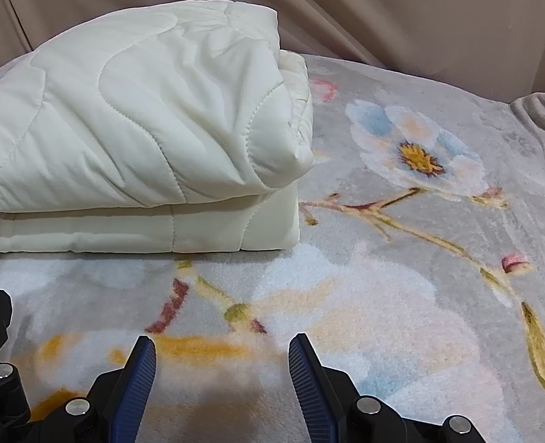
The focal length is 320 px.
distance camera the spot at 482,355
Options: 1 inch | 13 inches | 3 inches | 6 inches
6 inches
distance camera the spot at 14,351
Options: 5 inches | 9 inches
5 inches
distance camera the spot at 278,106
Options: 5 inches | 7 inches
5 inches
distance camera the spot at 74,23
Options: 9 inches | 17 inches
17 inches
